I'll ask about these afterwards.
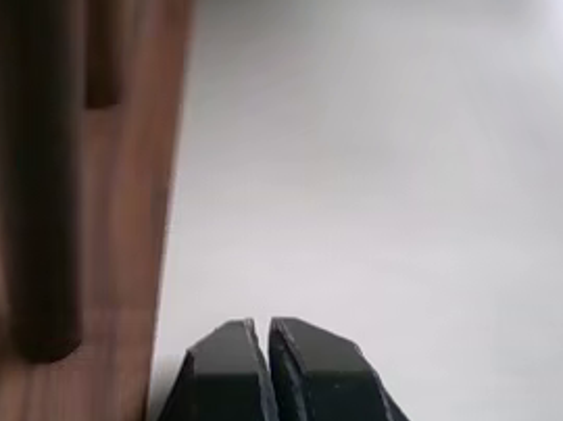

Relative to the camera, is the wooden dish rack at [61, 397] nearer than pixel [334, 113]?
Yes
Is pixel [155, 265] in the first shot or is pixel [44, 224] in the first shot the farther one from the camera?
Pixel [155, 265] in the first shot
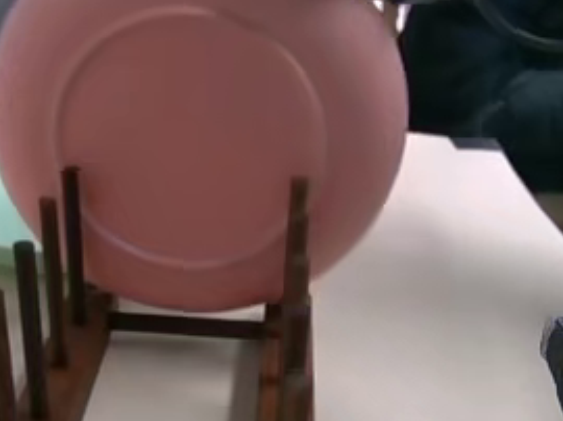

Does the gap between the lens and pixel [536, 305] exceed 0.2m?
Yes
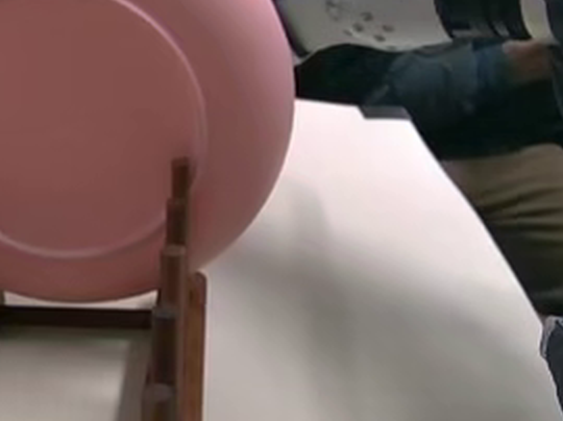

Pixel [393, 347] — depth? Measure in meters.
0.39m
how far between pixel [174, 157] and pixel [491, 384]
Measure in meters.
0.17m
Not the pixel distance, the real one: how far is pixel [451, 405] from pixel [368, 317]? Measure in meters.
0.07m
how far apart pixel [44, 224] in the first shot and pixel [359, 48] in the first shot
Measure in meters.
0.10m
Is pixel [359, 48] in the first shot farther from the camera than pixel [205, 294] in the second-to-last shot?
No
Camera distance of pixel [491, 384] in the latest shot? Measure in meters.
0.37m
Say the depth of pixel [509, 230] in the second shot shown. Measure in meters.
0.56m
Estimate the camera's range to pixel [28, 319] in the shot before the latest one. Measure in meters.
0.29m
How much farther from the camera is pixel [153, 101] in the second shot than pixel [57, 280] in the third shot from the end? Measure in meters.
0.27m
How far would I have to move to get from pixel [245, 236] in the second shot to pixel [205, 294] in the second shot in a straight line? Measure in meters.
0.04m
